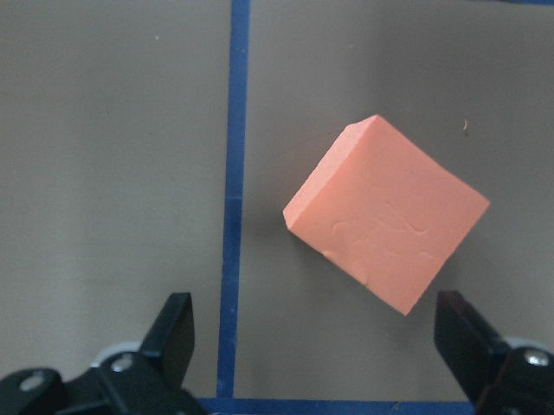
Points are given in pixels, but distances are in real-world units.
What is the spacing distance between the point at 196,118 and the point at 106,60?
0.181ft

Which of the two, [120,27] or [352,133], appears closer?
[352,133]

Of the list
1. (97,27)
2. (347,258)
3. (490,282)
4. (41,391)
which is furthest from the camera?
(490,282)

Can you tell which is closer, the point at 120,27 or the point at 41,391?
the point at 41,391

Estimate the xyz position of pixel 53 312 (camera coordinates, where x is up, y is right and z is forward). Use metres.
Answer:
(-0.060, -0.130, 0.227)

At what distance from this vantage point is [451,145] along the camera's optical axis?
0.226 metres

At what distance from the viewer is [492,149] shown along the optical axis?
0.227m

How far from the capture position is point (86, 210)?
222 millimetres

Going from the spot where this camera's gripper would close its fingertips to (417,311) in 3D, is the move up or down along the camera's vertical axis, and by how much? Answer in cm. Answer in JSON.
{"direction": "down", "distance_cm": 2.3}

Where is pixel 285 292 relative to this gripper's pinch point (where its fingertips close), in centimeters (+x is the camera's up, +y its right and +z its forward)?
(-1.1, -1.1, 7.2)

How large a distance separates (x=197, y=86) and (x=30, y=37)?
0.091 metres

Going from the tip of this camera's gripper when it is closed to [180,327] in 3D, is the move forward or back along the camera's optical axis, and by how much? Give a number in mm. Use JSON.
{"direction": "back", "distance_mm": 29}

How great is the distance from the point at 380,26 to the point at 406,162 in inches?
3.74

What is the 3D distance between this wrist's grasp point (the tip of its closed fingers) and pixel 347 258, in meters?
0.024

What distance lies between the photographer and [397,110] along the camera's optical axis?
0.732 feet

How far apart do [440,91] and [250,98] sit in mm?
104

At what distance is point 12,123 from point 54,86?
0.099 feet

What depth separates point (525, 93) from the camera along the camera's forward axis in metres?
0.225

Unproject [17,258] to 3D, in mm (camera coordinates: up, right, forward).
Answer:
(-29, -147, 223)

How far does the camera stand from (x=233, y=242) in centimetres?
22.7

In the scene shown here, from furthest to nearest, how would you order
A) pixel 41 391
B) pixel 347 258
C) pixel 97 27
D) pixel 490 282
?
pixel 490 282
pixel 97 27
pixel 347 258
pixel 41 391

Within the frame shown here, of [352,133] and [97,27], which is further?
[97,27]

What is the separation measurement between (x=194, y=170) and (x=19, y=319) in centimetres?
13.0

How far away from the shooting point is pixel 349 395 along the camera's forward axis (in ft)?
0.782

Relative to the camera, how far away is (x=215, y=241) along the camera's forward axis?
22.6 centimetres

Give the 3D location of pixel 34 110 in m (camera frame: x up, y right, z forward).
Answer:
(0.051, -0.134, 0.216)

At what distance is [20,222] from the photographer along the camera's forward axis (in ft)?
0.726
